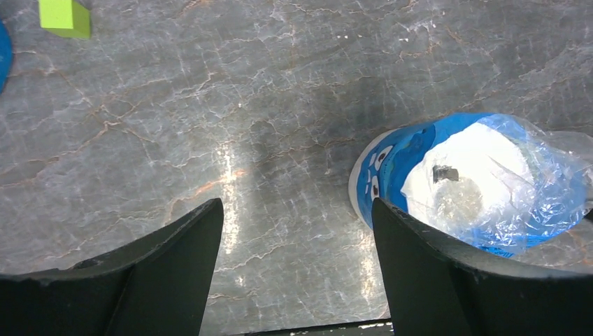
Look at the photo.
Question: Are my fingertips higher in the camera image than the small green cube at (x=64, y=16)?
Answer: No.

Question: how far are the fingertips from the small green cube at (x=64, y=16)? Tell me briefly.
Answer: About 0.260 m from the small green cube at (x=64, y=16).

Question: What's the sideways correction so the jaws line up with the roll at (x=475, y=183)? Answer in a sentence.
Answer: It's 0.104 m to the right.

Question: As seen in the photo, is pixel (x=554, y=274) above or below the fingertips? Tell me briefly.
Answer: Pixel (x=554, y=274) appears below the fingertips in the photo.

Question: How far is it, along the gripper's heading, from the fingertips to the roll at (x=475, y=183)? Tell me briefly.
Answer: Roughly 0.024 m ahead of the tips.

